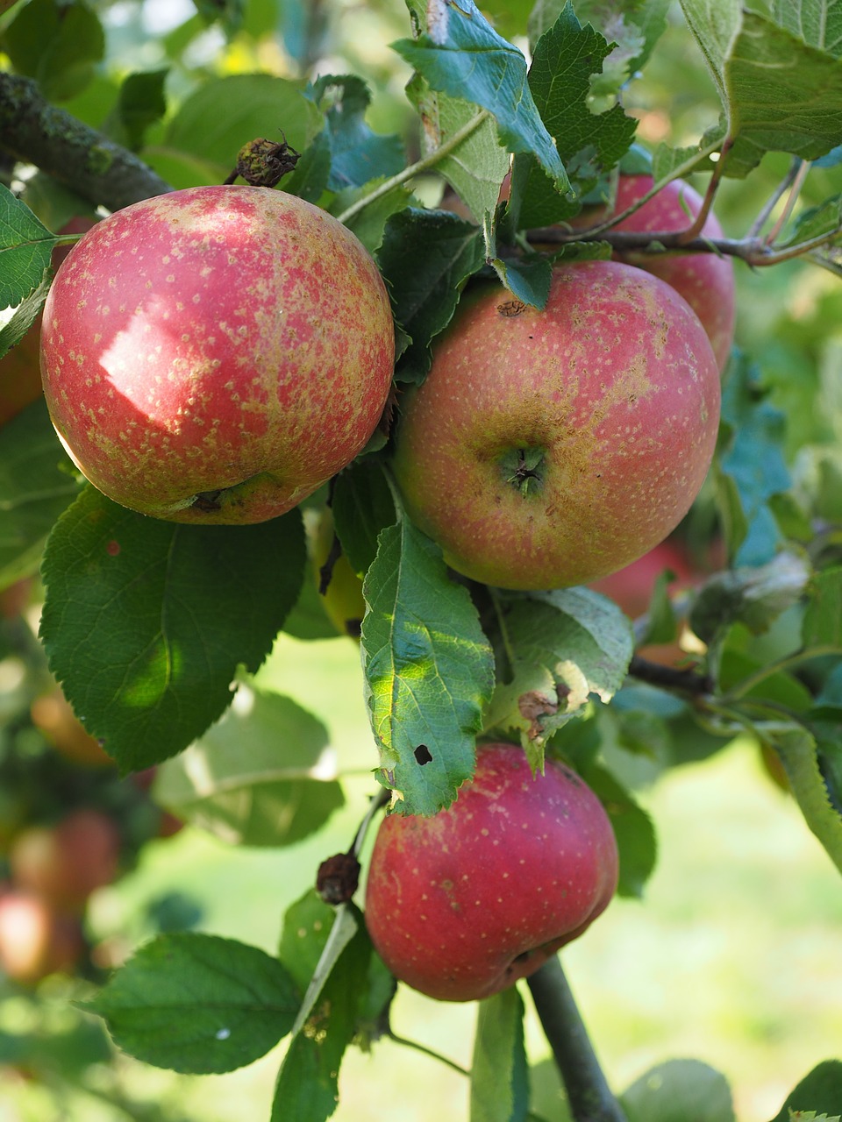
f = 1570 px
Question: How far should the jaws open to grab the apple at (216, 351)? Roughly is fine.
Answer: 7 centimeters

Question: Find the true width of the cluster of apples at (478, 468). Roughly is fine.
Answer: 14 centimeters

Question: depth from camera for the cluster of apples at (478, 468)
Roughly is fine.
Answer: 37 centimeters

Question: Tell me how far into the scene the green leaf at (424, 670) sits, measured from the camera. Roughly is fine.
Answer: 35 centimeters

